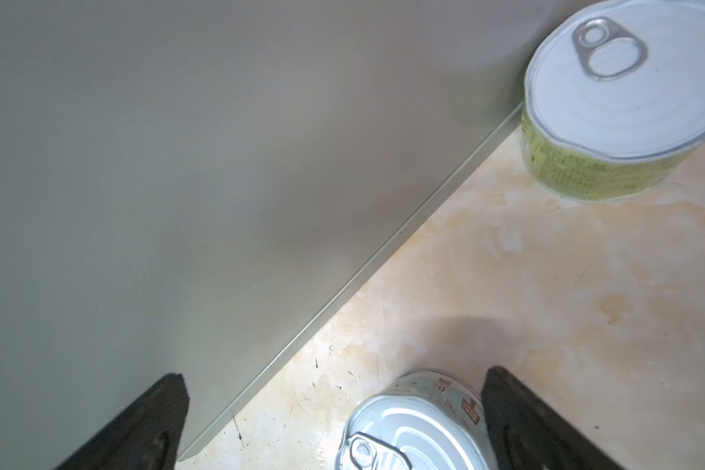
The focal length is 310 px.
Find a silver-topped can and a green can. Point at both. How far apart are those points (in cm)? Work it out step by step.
Silver-topped can: pixel (415, 443), depth ≈ 13.9 cm
Green can: pixel (618, 93), depth ≈ 13.2 cm
Offset across the image ≈ 17.0 cm
Depth offset = 13.9 − 13.2 = 0.7 cm
Distance = √(offset across the image² + depth offset²) = √(17.0² + 0.7²) = 17.0 cm
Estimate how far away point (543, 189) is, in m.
0.190
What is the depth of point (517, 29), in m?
0.138
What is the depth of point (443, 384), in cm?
16.9
